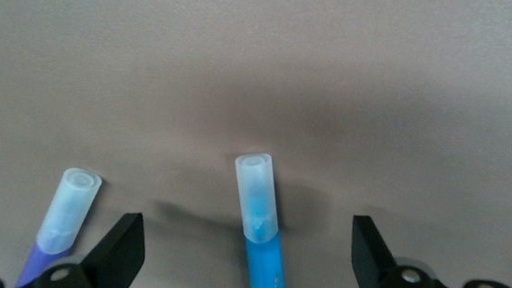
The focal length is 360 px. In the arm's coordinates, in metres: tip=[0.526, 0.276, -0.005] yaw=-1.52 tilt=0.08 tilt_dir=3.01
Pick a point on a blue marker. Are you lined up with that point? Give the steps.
Blue marker: at (253, 167)
Spot straight below the gripper: (252, 225)
Gap right in the image: about 0.003 m
Gap up in the image: about 0.030 m
Image right, in the arm's axes = (cos(yaw), sin(yaw)) = (cos(-1.52), sin(-1.52)) = (0.051, -0.999)
Image up, in the arm's axes = (-sin(yaw), cos(yaw)) = (0.999, 0.051)
Move = gap right * image right + gap up * image up = 0.003 * (0.051, -0.999) + 0.030 * (0.999, 0.051) = (0.030, -0.001) m
New position = tip + move = (0.526, 0.276) + (0.030, -0.001) = (0.556, 0.275) m
Distance to move = sqrt(0.030^2 + (-0.001)^2) = 0.030 m
Lined up (within 0.02 m)? 0.030 >= 0.02, so no
